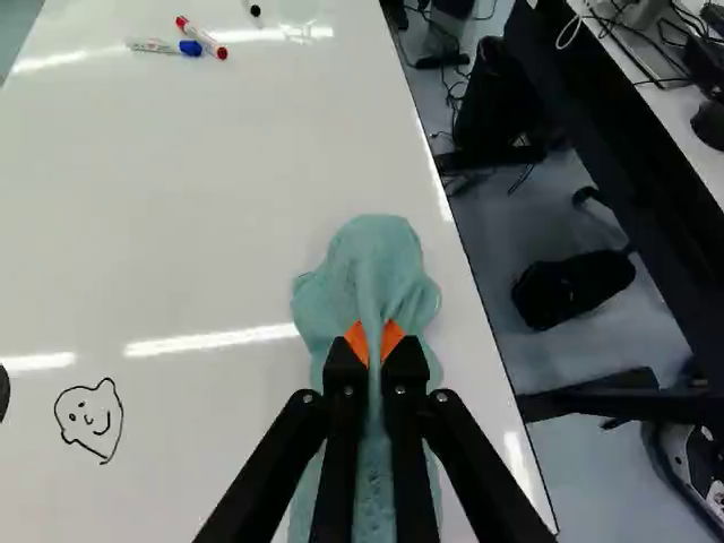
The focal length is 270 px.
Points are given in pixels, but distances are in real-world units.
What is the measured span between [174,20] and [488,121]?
113.6cm

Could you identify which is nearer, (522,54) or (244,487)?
(244,487)

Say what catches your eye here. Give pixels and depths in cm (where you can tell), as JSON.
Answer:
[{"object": "desk", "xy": [170, 226], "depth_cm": 29.8}, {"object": "towel", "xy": [368, 260]}]

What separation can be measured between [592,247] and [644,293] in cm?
29.3

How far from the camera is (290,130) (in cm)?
35.4

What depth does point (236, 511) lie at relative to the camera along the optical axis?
0.268 ft

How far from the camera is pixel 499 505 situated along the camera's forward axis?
83 mm

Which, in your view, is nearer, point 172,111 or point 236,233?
point 236,233

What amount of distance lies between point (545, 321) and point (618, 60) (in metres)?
0.797

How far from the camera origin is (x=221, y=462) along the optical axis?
0.740 feet

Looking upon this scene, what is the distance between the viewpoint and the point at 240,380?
0.816ft

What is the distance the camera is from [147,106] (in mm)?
358

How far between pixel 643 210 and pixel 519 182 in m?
0.952

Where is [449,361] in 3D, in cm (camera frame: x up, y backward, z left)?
(-7.7, -26.2, -7.5)

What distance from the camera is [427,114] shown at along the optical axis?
147.4cm

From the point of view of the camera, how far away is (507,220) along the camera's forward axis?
49.84 inches

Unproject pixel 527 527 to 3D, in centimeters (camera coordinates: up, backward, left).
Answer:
(-7.2, -7.7, -4.5)
